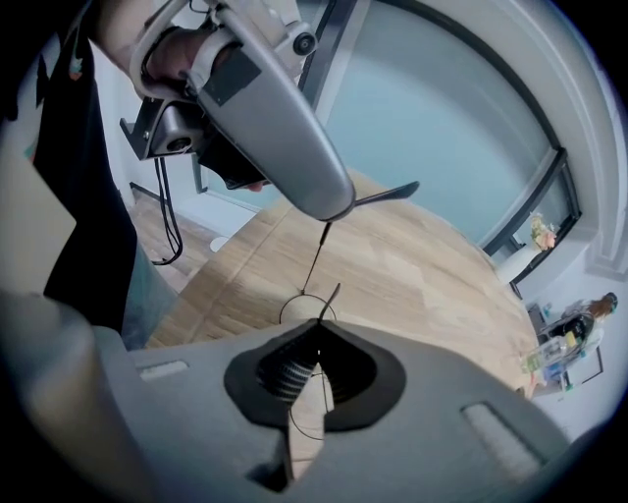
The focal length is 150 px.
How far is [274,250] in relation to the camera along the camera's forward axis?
0.199 metres

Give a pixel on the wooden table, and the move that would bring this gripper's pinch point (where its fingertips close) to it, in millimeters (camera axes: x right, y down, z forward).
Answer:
(422, 266), offset (231, -16, 168)

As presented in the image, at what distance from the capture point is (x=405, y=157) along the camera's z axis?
76.8 centimetres

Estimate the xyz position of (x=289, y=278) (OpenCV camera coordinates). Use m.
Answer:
(-0.032, 0.036, 0.178)

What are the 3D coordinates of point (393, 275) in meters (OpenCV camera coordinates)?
(0.131, 0.044, 0.231)

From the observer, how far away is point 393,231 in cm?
33.2

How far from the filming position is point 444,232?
476 mm

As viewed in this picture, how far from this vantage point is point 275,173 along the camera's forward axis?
2.46 inches

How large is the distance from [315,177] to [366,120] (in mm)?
1012

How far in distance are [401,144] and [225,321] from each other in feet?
3.649

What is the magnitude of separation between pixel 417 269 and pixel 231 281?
31.7cm

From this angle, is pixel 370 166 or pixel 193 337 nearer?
pixel 193 337

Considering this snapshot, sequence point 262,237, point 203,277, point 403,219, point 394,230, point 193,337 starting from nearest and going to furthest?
point 193,337
point 203,277
point 262,237
point 394,230
point 403,219

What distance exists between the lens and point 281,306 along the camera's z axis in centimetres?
15.2

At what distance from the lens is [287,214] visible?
259mm

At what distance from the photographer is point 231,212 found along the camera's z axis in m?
1.266

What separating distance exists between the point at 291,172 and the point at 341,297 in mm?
157

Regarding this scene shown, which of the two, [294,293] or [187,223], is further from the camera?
[187,223]
